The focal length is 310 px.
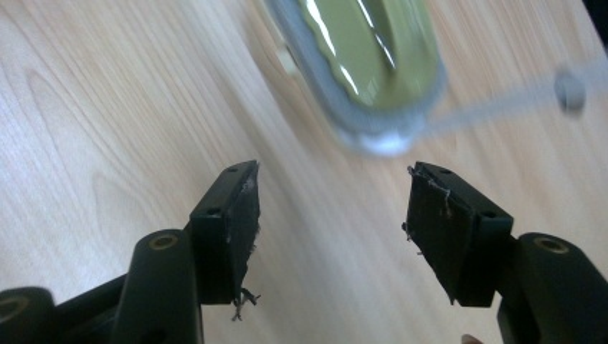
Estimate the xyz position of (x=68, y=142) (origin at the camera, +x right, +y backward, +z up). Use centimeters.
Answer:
(-11.8, -15.6, 1.5)

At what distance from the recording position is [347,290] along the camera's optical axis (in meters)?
0.20

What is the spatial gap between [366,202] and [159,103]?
14.2cm

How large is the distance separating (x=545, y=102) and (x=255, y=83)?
0.909ft

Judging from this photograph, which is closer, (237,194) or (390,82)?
(237,194)

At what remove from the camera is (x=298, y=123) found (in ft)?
0.66

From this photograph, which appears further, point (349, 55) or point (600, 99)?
point (600, 99)

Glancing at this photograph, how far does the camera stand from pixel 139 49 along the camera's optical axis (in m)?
0.17

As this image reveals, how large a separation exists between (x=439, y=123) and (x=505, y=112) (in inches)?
3.05

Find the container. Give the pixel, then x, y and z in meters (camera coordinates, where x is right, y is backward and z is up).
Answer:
[373,49], at (0.037, -0.165, 0.065)

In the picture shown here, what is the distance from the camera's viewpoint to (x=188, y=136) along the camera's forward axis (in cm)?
17.6

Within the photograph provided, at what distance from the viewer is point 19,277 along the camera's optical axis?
5.65 inches

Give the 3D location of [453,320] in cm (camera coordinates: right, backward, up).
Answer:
(11.1, -22.9, -11.0)

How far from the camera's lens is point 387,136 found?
0.632 ft

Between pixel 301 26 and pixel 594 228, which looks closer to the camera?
pixel 301 26

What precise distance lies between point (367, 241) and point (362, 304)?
41 mm

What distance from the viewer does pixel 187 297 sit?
0.170 feet

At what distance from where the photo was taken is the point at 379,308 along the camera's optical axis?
0.683 feet
